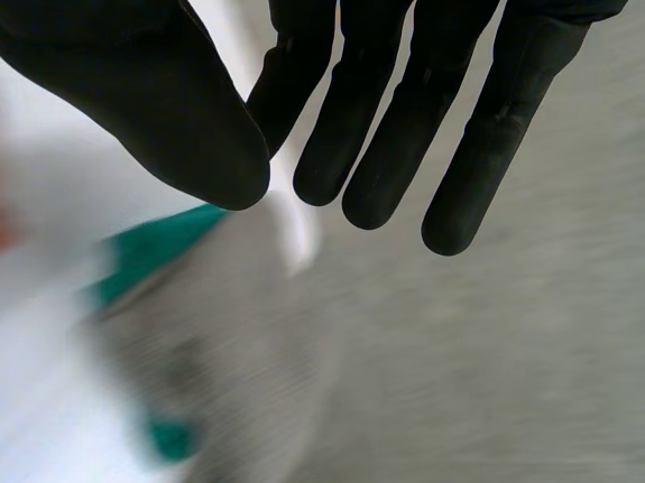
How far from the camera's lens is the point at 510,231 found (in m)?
0.646

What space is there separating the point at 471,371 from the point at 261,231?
572 mm

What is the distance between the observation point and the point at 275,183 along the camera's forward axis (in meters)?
0.603

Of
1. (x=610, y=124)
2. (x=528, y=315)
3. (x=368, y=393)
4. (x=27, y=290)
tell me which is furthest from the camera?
(x=368, y=393)

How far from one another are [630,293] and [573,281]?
7.7 cm

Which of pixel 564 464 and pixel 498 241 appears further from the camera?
pixel 564 464

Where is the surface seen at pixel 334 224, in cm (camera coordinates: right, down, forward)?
(2.0, -2.7, 72.0)

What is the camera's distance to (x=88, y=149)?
12.71 inches

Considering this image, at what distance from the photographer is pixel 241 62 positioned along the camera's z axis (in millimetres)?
584

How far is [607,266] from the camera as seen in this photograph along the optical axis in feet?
2.070

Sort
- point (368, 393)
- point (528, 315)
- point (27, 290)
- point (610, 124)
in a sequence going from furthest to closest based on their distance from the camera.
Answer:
point (368, 393) → point (528, 315) → point (610, 124) → point (27, 290)

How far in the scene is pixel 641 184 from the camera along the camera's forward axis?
22.55 inches

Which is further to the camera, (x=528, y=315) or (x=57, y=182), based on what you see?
(x=528, y=315)

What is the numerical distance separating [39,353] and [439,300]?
595 millimetres

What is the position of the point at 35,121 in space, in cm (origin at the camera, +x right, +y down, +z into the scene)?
(-19.1, -8.0, 28.8)

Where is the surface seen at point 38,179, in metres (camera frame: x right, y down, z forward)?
(-0.185, -0.040, 0.282)

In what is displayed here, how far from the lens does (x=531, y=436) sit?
80.6cm

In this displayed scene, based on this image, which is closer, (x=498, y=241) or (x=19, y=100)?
(x=19, y=100)

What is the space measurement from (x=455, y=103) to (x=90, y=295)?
494 millimetres

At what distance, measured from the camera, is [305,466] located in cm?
103.5

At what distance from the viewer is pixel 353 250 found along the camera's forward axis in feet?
2.402

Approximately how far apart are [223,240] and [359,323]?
0.512 meters

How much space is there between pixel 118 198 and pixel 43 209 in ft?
0.213
